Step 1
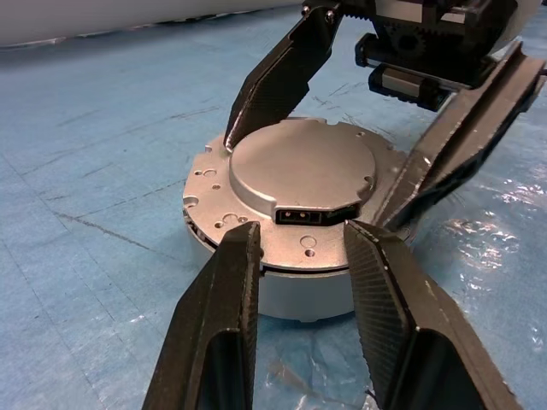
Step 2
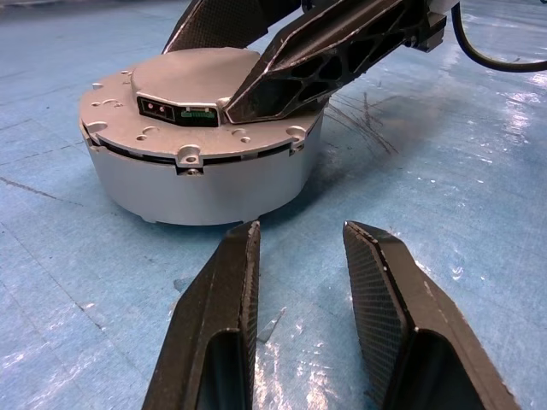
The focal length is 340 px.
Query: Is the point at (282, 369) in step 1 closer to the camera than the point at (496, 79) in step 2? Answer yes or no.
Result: yes
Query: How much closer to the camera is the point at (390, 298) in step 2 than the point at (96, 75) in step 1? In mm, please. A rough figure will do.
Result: 259 millimeters
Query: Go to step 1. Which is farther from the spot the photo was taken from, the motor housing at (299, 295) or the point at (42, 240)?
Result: the point at (42, 240)
